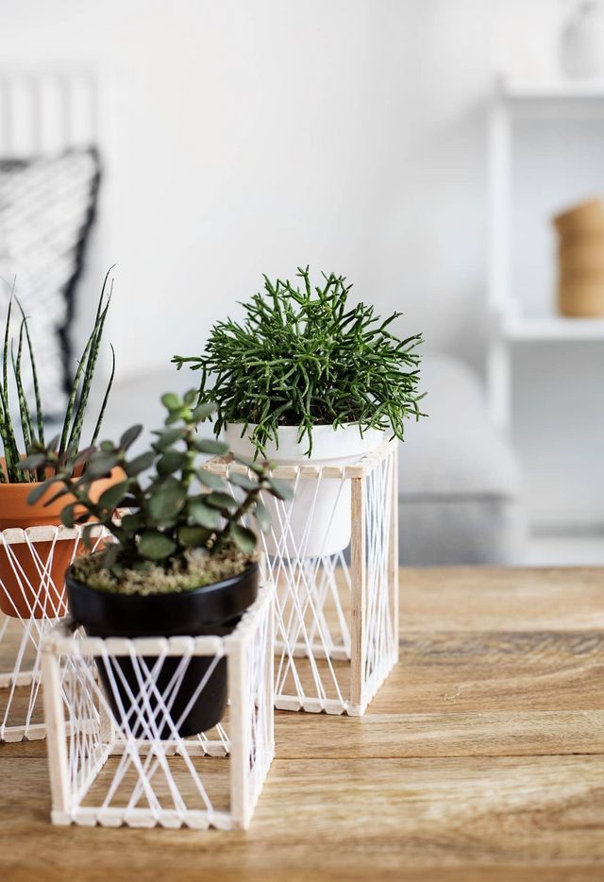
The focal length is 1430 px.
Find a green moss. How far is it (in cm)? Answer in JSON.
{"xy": [163, 577], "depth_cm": 82.4}
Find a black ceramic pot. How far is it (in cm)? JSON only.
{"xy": [165, 624], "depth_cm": 81.6}
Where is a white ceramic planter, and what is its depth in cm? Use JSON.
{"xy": [312, 497], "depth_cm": 100.5}
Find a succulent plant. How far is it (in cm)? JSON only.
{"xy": [159, 494], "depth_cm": 81.7}
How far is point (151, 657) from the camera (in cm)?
83.1
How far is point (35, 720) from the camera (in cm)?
100.5
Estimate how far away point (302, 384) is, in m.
0.995
